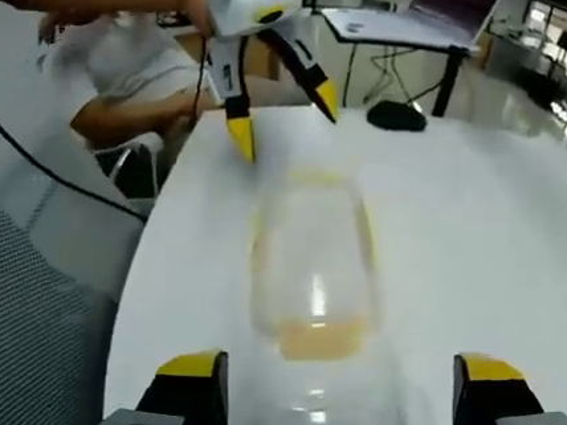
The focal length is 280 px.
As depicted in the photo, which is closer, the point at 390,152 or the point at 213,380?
the point at 213,380

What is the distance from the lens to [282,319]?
0.692ft

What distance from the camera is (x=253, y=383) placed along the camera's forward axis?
0.582 ft

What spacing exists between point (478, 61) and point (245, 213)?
4.828 meters

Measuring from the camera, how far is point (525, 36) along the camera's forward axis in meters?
2.622

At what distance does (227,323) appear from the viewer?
211mm

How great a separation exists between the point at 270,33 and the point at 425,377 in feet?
1.099

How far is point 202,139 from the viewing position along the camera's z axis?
0.403 meters

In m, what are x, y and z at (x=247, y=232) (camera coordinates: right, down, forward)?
(-0.036, 0.019, 0.275)

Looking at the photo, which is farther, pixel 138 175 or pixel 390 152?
pixel 138 175

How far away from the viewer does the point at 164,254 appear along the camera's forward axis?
262mm

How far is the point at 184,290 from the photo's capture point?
0.234 meters

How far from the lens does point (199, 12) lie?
0.722 ft

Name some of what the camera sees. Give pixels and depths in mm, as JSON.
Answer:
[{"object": "black mouse", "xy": [396, 114], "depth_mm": 397}, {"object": "laptop", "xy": [431, 4], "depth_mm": 449}, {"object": "lid", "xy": [309, 266], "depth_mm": 243}]

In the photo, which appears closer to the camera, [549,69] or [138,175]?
[138,175]

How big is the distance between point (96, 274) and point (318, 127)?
35.2 cm

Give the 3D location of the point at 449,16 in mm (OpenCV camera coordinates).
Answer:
(306, -412, 390)

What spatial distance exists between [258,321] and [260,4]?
252 millimetres
